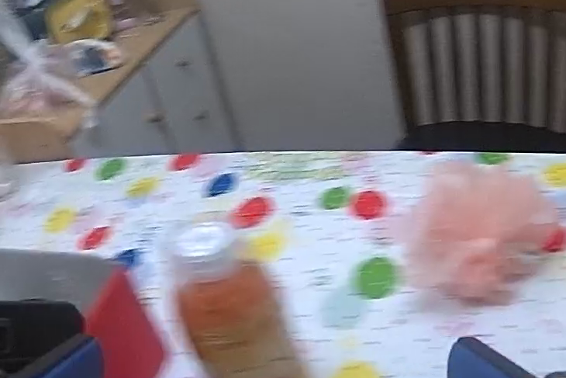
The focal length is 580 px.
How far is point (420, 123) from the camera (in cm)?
130.2
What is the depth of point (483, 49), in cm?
116.2
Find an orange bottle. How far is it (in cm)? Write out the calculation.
Pixel: (229, 307)
Edges: (199, 357), (283, 317)
Size in pixels = √((283 - 199)² + (357 - 317)²) = 93 px
Actual size ≈ 5.4 cm
Distance from the camera = focal length · actual size / size in pixels = 580 · 5.4 / 93 = 33.7 cm
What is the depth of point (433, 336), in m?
0.44
